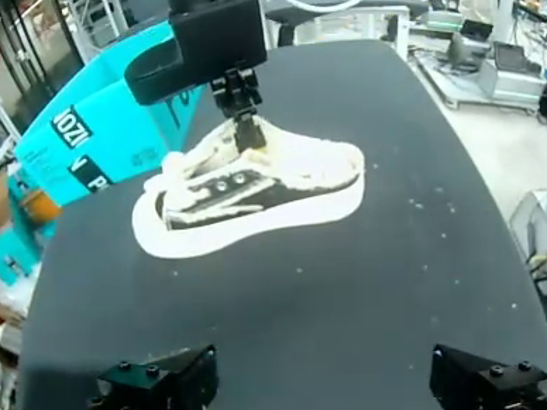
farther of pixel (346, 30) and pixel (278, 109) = pixel (346, 30)
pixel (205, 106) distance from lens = 54.0 cm
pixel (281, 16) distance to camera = 109.5 cm
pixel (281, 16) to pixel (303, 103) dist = 90.2 cm
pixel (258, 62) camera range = 22.1 cm
